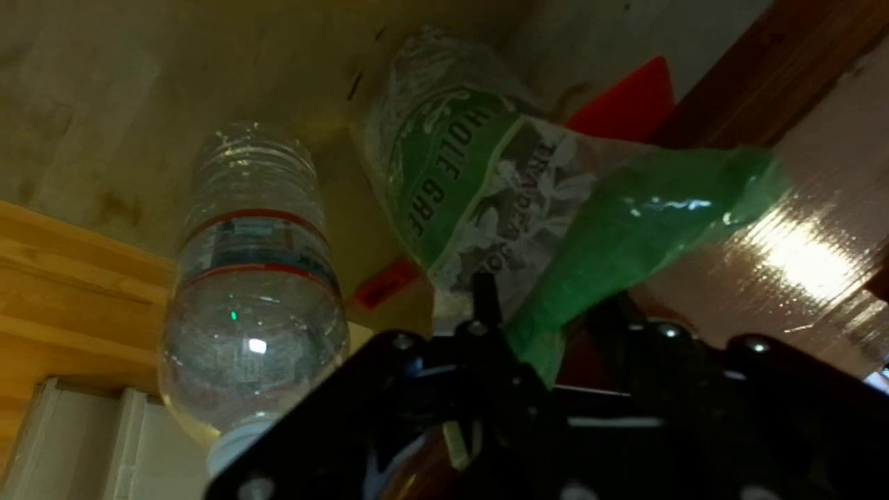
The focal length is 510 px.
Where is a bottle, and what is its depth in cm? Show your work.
Pixel: (254, 342)
Edge pixels: (176, 288), (343, 319)
Span in pixels = √((343 − 176)² + (319 − 288)²) = 170 px
Physical span ≈ 5.6 cm
Depth = focal length × physical span ÷ span in pixels = 510 × 5.6 ÷ 170 = 16.8 cm
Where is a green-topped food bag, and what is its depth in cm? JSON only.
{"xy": [529, 202], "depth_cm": 16.9}
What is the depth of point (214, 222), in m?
0.195
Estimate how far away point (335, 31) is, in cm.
26.2
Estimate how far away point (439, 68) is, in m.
0.242
